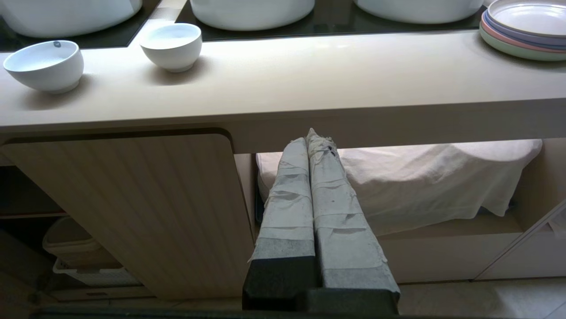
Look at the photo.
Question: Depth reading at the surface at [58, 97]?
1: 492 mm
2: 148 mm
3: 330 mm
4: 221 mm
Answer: 1

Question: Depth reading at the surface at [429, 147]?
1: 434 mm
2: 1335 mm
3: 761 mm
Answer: 3

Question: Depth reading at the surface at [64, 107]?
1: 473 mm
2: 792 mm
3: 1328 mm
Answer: 1

